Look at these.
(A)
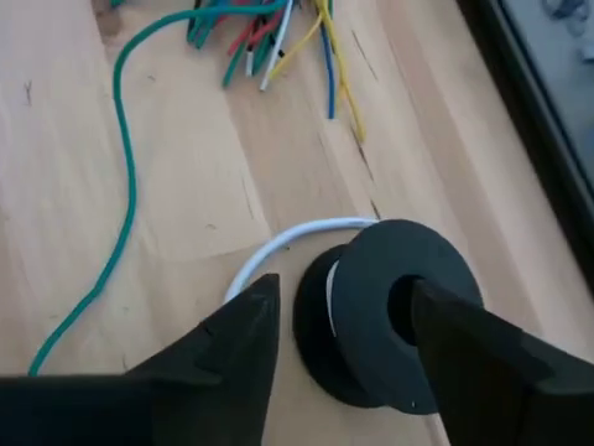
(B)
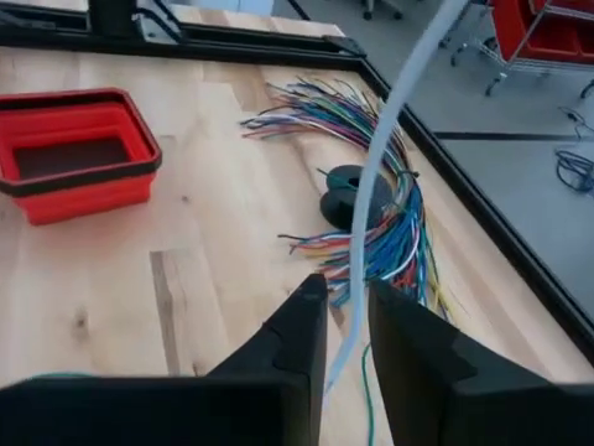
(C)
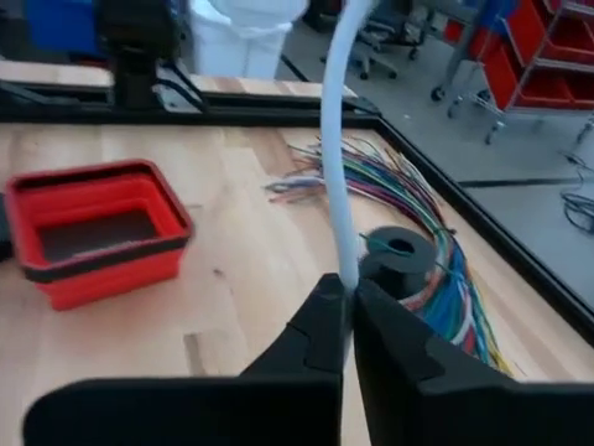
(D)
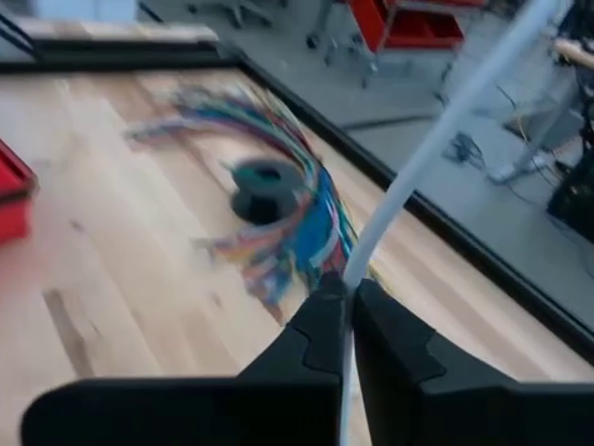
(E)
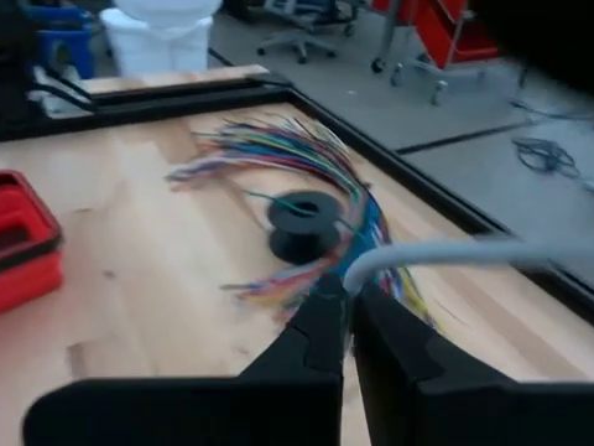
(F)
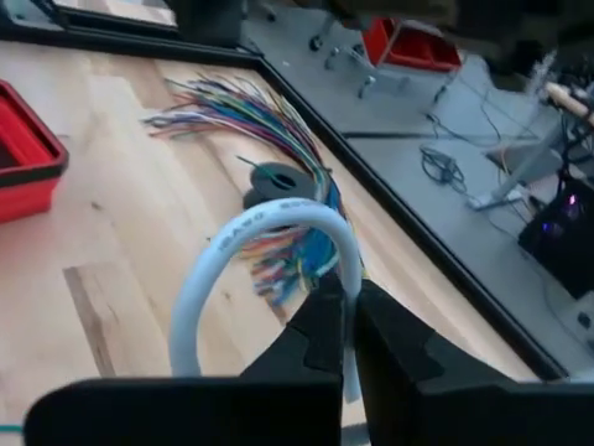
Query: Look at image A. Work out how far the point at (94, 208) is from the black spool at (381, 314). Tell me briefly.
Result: Approximately 11 cm.
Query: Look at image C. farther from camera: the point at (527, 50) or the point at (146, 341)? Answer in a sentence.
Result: The point at (527, 50) lies farther out.
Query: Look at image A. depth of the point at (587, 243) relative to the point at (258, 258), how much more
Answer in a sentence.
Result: The point at (587, 243) is 7 cm farther back.
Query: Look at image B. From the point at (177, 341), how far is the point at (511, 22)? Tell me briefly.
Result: Roughly 310 cm.
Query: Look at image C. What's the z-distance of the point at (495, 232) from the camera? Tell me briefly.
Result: 46 cm from the camera.
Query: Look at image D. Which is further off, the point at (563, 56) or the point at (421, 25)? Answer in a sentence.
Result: The point at (421, 25) is deeper.
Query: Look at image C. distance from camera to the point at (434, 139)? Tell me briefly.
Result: Maybe 267 cm.
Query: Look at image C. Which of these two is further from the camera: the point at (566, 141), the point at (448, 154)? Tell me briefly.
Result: Probably the point at (566, 141).
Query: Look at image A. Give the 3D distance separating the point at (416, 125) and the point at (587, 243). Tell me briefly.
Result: Roughly 13 cm.
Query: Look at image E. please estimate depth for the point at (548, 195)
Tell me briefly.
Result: 192 cm or so.
